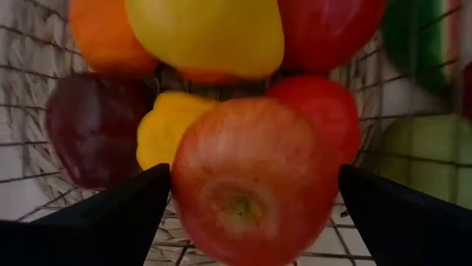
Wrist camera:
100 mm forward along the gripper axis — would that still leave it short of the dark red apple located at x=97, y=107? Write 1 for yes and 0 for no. 0
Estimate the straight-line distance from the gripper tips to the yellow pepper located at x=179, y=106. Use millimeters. 77
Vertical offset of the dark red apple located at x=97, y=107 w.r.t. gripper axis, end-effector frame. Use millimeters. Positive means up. +19
